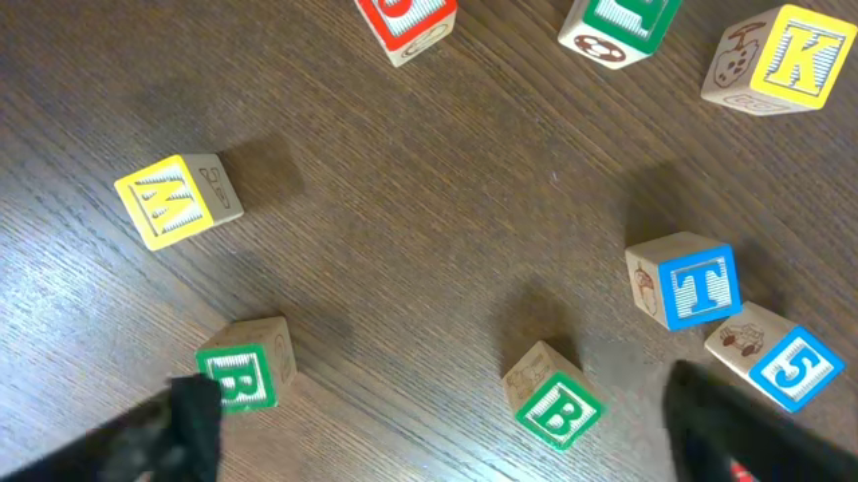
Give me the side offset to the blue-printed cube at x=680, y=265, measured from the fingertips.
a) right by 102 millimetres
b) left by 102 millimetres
a

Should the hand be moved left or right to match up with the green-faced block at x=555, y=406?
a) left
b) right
b

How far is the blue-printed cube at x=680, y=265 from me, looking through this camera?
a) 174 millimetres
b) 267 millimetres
a

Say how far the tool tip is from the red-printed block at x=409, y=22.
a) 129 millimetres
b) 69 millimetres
a

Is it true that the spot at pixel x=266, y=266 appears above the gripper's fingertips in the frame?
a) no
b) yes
b

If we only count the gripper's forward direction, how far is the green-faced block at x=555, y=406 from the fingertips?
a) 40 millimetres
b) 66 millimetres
b

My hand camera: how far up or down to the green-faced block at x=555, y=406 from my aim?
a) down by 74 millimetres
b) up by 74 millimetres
a

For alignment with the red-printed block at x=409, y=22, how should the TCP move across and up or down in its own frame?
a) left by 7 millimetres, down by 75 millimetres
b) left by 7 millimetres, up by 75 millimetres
b

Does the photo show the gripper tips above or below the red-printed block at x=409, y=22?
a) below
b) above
a

